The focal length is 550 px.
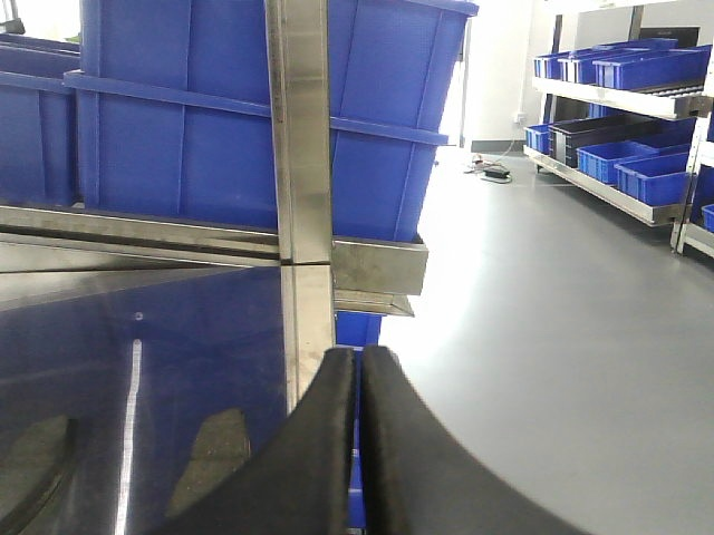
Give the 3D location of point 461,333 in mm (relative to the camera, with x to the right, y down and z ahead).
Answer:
(416, 329, 2214)

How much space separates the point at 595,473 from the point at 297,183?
132.2 cm

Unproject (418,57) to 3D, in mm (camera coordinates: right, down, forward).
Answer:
(76, -240, 685)

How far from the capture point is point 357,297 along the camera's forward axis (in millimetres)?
758

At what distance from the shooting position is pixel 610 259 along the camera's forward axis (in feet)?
9.51

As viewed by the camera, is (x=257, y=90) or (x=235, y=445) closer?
(x=235, y=445)

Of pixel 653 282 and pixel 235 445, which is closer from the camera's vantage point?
pixel 235 445

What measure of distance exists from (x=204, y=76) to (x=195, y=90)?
0.02 m

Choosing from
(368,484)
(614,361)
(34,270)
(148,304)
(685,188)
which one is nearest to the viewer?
(368,484)

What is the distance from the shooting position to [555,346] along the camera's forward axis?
6.952 feet

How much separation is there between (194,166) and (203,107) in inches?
3.10

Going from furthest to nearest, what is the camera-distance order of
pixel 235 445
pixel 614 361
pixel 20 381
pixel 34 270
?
1. pixel 614 361
2. pixel 34 270
3. pixel 20 381
4. pixel 235 445

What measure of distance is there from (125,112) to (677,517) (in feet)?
4.98

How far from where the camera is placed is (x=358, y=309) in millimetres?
770

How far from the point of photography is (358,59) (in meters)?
0.67

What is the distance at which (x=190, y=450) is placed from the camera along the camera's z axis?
1.139 ft

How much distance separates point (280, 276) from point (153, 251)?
16.6 centimetres

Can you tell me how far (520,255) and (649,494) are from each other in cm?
162.4

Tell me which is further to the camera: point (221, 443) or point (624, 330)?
point (624, 330)

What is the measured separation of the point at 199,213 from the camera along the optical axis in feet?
2.40

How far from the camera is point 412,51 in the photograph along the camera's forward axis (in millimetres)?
680

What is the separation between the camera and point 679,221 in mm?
3033

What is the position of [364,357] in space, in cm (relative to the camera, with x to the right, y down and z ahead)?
(0.2, 2.2, 11.6)
